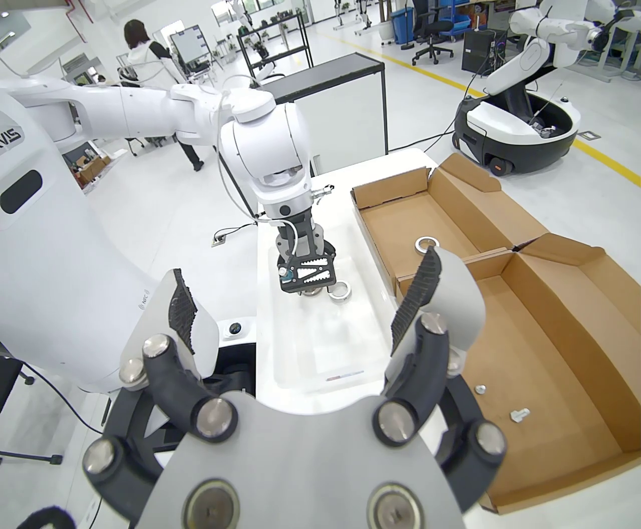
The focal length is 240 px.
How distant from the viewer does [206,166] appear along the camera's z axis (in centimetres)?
302.1

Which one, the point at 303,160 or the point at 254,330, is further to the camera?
the point at 254,330

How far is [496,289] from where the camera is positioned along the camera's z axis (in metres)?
0.437

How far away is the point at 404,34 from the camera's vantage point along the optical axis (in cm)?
377.6

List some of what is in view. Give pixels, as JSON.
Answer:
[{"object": "clear shallow tray", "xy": [324, 350]}, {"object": "ring", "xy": [427, 244]}]

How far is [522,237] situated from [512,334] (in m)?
0.188

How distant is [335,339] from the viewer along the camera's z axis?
45.9 cm

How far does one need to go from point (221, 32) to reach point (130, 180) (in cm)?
366.4

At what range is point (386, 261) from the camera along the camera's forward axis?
540 millimetres

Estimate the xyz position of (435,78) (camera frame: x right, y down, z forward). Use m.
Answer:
(1.616, -2.266, 2.970)

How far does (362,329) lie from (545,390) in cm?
28.7

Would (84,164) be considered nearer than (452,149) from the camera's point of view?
No

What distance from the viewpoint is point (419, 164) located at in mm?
756

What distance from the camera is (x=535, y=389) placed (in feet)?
1.055

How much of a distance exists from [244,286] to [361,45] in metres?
5.132

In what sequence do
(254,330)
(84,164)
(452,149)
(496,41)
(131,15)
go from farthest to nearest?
1. (131,15)
2. (84,164)
3. (496,41)
4. (452,149)
5. (254,330)

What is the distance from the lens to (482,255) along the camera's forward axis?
423mm

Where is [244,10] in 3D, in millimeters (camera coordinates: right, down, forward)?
(-1224, -4527, 4220)
